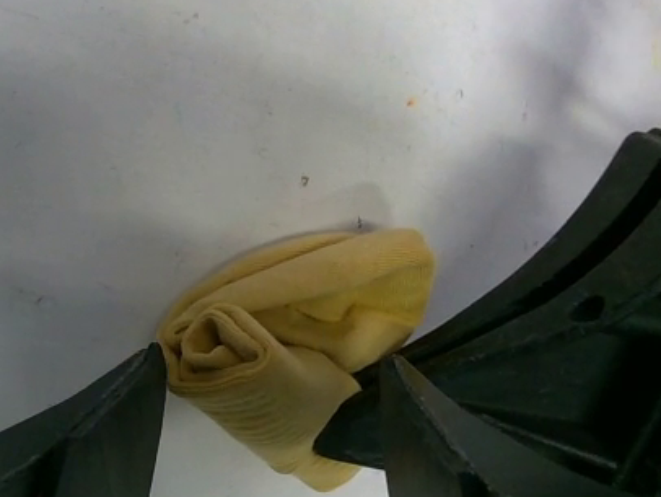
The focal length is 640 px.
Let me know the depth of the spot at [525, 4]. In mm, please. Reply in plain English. In this image, the depth of the spot at [525, 4] is roughly 215 mm.
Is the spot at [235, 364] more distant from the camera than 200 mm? No
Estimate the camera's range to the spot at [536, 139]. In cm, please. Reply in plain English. In camera coordinates, the spot at [536, 139] has a depth of 24.1 cm.
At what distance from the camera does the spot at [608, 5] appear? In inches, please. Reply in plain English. The distance between the lens and the spot at [608, 5] is 9.7 in.
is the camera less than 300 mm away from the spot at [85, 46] Yes
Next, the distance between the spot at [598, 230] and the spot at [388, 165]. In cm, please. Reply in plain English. The distance of the spot at [598, 230] from the spot at [388, 165] is about 6.2 cm.
